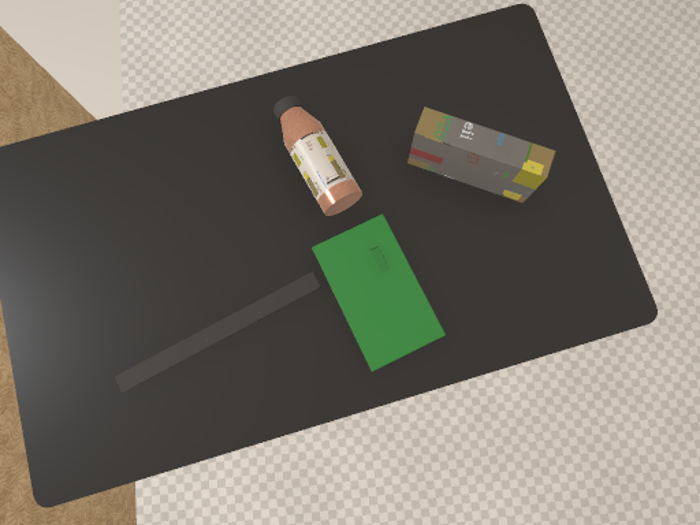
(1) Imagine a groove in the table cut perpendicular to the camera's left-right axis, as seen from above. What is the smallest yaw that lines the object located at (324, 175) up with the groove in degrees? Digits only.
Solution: 26
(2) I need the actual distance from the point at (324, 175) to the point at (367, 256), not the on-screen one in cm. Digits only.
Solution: 9.3
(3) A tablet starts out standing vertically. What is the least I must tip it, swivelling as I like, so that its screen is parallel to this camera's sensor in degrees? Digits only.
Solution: 78
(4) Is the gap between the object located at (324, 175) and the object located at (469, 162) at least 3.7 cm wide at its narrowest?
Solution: Yep
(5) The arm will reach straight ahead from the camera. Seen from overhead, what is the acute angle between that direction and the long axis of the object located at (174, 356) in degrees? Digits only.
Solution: 65
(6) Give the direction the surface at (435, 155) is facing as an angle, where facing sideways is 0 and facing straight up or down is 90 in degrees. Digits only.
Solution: 0
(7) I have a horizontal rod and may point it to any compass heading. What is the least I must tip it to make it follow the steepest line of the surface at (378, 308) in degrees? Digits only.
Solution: 0
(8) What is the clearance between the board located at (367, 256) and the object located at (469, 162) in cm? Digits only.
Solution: 6.5
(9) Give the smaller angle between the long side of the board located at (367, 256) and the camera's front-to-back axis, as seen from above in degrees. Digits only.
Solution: 22
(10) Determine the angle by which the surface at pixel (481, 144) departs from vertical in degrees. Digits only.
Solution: 90
